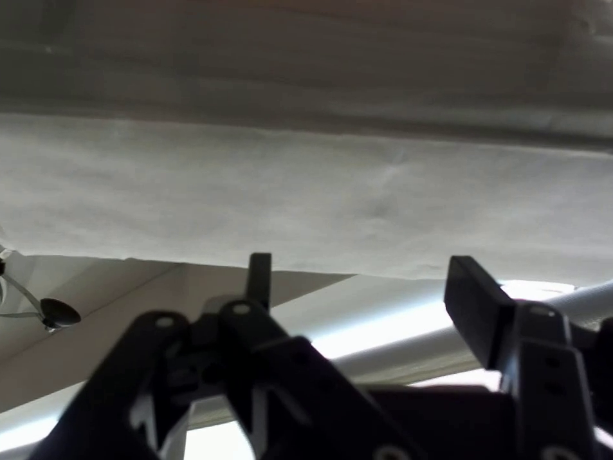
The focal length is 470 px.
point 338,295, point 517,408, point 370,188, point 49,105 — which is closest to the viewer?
point 517,408

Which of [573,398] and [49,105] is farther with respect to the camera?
[49,105]

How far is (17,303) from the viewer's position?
23.88 inches

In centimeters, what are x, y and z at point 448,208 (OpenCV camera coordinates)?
(4.6, -0.7, 16.0)

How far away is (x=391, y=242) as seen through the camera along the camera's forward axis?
0.18 meters

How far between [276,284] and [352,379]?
115mm

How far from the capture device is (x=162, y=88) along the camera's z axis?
12.6 centimetres

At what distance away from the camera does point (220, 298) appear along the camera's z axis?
46.9cm

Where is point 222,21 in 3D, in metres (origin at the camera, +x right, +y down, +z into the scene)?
(-0.026, -0.065, 0.145)

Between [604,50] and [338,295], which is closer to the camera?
[604,50]

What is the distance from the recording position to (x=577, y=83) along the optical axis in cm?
15.0

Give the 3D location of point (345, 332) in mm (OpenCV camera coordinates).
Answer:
(36, 98, 457)

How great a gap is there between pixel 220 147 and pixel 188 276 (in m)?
0.41

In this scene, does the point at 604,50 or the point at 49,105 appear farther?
the point at 604,50

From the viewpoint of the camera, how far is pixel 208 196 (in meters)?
0.15

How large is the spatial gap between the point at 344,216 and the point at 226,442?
451 millimetres

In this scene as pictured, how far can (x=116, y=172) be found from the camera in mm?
139

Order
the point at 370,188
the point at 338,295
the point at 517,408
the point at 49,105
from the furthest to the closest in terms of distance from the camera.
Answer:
the point at 338,295 > the point at 370,188 > the point at 49,105 > the point at 517,408

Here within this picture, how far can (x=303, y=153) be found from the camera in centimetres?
13.6

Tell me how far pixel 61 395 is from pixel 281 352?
0.68 meters

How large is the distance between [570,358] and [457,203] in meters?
0.07

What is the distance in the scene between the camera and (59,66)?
12.5 cm

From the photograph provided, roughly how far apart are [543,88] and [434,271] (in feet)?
0.26
